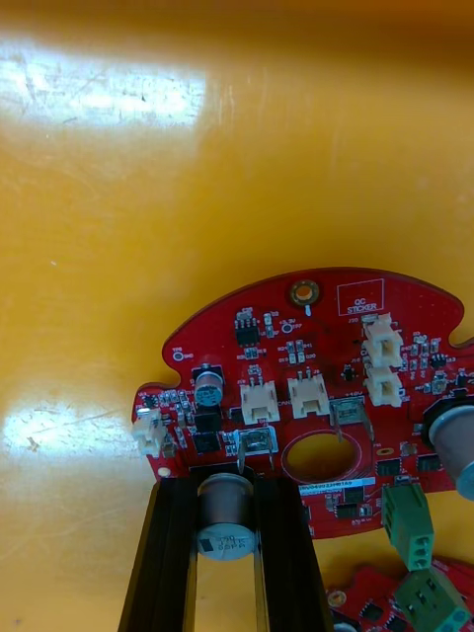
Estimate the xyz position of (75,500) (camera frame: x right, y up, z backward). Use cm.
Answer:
(-4.6, -5.9, -11.6)

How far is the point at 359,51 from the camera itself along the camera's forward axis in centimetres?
8.0

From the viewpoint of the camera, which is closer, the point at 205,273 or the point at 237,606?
the point at 205,273

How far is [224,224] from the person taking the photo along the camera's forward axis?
0.091 m

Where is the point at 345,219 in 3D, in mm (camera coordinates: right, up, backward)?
(27, 20, -90)

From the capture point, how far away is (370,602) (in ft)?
0.403

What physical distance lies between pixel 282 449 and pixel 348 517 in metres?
0.034

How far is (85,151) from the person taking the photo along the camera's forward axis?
0.280ft

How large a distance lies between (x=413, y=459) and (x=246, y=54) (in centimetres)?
10.7

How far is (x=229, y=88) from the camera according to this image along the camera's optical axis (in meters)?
0.082

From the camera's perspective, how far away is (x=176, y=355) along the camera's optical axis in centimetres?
9.5

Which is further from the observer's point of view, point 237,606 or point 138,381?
point 237,606

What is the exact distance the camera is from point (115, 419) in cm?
10.7

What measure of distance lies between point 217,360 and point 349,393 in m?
0.034

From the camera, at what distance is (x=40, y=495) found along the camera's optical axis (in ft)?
0.380

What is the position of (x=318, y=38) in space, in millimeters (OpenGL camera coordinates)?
(19, 55, -79)

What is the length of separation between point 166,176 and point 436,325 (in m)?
0.071

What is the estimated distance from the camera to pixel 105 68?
80 mm

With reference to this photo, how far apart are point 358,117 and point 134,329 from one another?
72 millimetres
